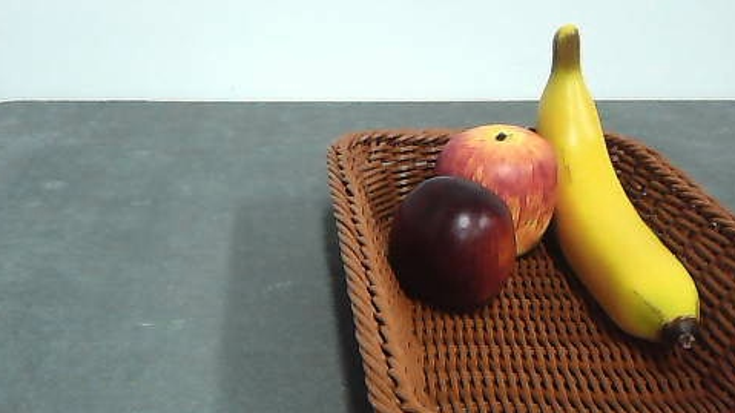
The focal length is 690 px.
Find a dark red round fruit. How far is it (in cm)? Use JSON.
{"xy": [453, 241], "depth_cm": 33.2}
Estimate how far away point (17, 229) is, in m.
0.455
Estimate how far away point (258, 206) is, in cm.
49.3
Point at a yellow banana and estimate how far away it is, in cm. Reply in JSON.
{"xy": [609, 221], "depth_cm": 36.2}
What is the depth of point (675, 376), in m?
0.318
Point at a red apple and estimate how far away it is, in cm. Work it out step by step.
Pixel: (502, 177)
Edges: (468, 130), (551, 218)
Size in pixels = sqrt((551 - 468)**2 + (218 - 130)**2) = 121 px
Physical size ~ 6.7 cm
Distance from the camera = focal length * physical size / size in pixels = 690 * 6.7 / 121 = 38.2 cm
